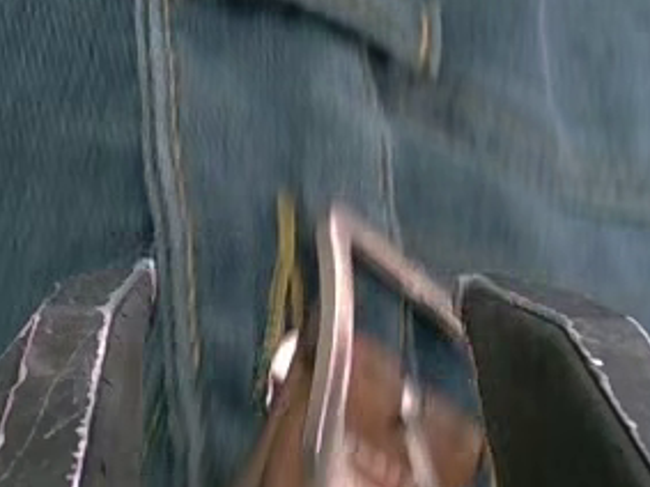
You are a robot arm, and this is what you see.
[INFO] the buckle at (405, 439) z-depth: 11 cm
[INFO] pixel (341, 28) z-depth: 14 cm
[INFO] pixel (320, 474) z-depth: 10 cm
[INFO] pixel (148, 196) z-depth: 12 cm
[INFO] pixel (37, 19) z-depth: 12 cm
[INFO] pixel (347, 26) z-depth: 14 cm
